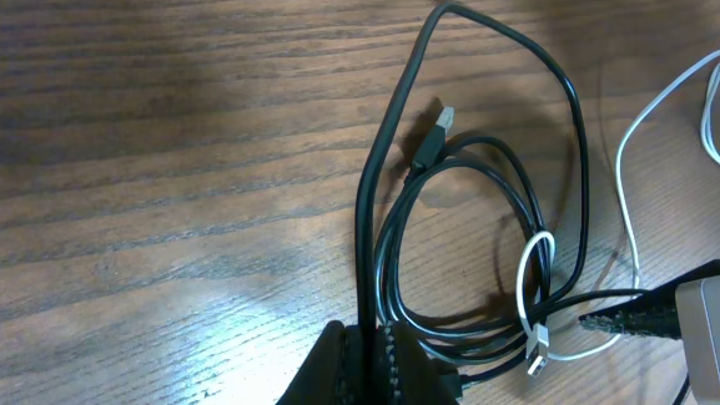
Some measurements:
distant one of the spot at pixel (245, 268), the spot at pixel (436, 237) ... spot at pixel (436, 237)
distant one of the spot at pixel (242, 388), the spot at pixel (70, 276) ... spot at pixel (242, 388)
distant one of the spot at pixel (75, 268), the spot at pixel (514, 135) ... spot at pixel (514, 135)
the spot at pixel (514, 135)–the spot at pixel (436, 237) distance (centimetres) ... 8
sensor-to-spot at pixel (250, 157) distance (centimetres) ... 16
